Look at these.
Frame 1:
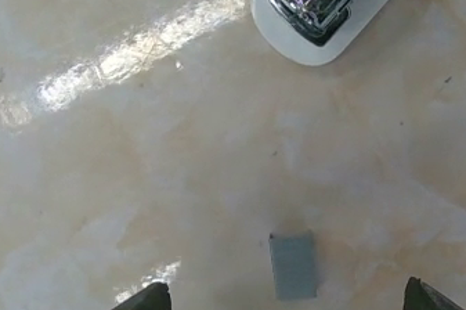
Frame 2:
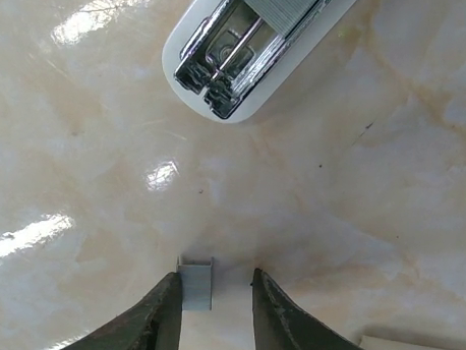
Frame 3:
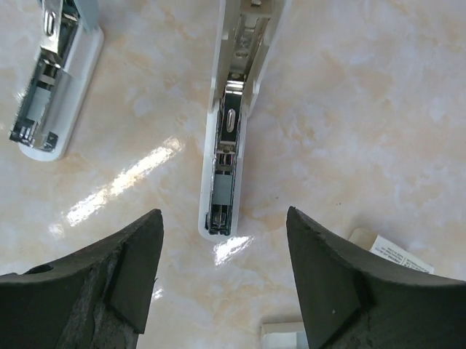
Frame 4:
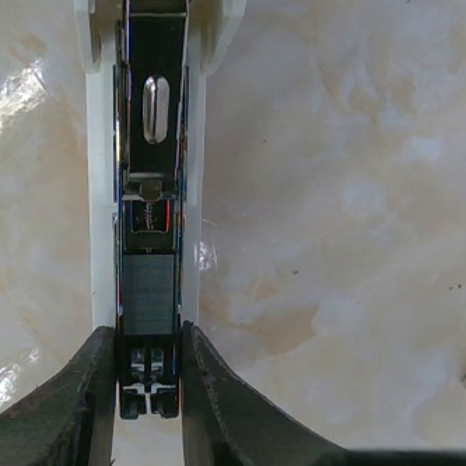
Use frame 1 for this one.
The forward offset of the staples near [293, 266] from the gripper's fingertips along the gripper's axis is 2.1 cm.
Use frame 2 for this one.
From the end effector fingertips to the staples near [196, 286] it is 0.9 cm.
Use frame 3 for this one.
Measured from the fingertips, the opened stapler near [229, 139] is 5.8 cm away.
